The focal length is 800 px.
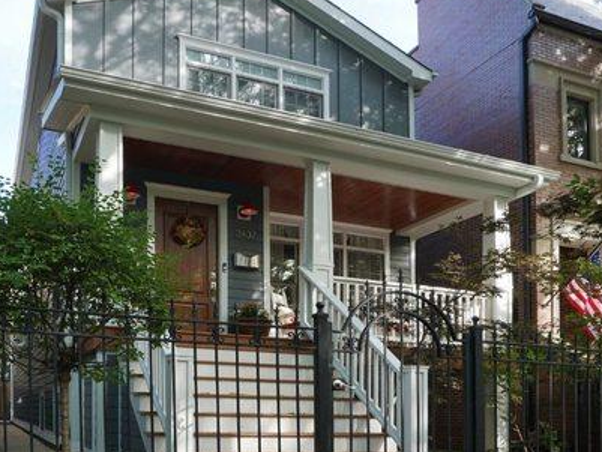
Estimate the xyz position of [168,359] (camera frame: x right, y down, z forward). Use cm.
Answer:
(-110, 111, 658)

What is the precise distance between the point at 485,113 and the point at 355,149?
5.67 metres

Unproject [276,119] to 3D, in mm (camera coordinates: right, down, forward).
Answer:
(-293, -1290, 9669)

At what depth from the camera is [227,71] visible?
11769 millimetres

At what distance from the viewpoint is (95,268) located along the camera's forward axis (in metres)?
5.66

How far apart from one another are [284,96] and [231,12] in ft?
4.89

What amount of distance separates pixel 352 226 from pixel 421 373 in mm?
6037

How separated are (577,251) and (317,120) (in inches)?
244

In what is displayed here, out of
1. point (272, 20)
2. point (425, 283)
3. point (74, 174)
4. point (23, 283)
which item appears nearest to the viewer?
point (23, 283)

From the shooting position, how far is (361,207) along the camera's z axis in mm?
12799

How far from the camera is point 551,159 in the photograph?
14.1 m

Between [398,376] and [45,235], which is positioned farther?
[398,376]

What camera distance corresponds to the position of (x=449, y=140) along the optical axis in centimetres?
1610

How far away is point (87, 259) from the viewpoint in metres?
5.59

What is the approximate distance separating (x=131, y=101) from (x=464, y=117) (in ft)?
28.5

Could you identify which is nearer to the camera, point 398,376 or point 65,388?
point 65,388

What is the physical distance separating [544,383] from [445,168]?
3815 millimetres

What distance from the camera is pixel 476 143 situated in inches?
604

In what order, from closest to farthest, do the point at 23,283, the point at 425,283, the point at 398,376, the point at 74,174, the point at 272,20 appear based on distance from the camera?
1. the point at 23,283
2. the point at 398,376
3. the point at 74,174
4. the point at 272,20
5. the point at 425,283

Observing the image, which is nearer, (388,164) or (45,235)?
(45,235)

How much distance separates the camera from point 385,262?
14.0 m

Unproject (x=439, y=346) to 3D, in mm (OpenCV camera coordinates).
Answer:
(1142, 997, 6705)

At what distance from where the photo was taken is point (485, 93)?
49.9 feet
